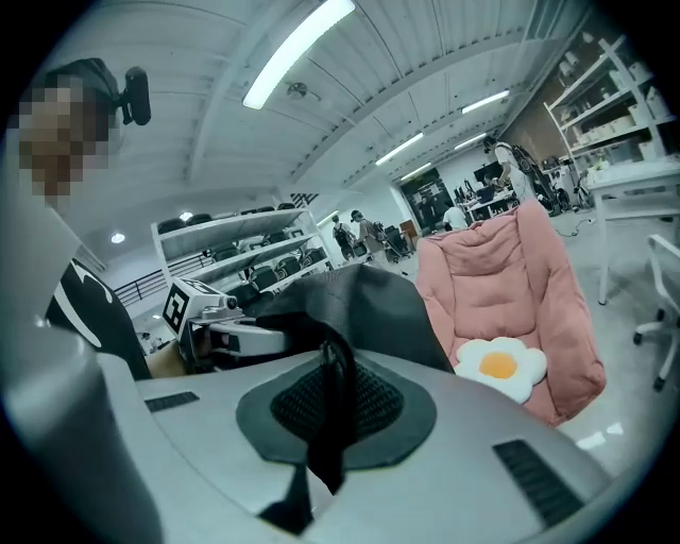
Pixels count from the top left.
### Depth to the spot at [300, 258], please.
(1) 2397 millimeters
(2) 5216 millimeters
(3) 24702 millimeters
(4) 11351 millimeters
(1)

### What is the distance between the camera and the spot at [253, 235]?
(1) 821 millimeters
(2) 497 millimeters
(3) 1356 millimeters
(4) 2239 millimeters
(4)

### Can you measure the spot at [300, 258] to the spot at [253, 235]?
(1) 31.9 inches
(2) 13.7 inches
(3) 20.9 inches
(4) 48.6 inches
(1)

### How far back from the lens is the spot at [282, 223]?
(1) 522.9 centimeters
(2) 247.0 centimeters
(2)

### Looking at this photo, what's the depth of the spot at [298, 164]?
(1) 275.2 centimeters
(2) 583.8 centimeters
(1)

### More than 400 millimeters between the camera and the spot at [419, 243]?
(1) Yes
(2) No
(1)

